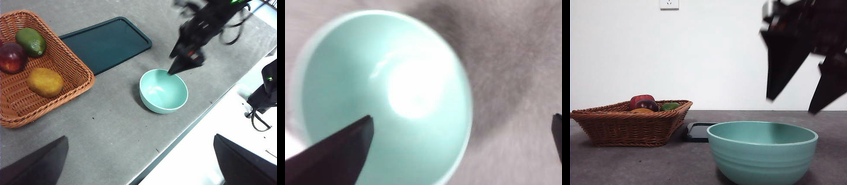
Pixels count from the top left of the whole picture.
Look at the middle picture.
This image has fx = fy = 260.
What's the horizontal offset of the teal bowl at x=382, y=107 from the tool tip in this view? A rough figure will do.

Probably 0.06 meters left.

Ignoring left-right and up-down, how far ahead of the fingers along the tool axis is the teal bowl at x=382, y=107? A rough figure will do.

Approximately 0.08 meters.

